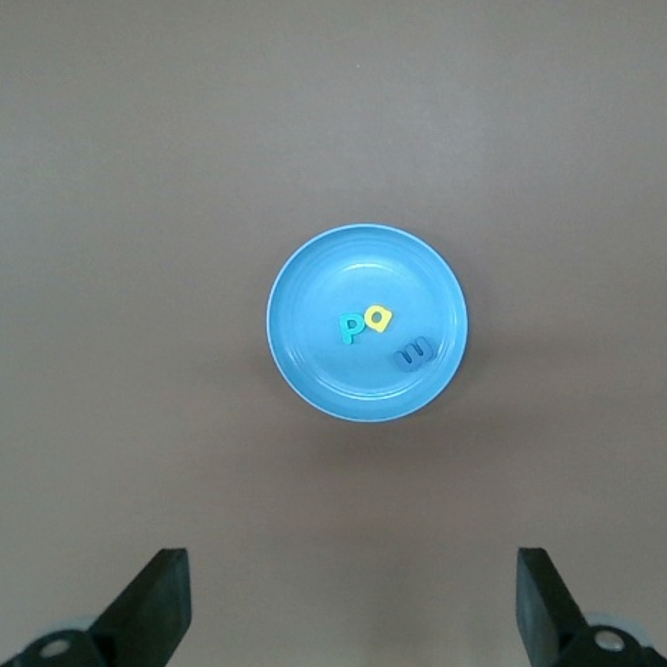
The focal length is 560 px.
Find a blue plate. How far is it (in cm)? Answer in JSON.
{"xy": [342, 380], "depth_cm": 57.6}
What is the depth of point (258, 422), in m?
0.597
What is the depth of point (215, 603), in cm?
64.6
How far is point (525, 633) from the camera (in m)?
0.140
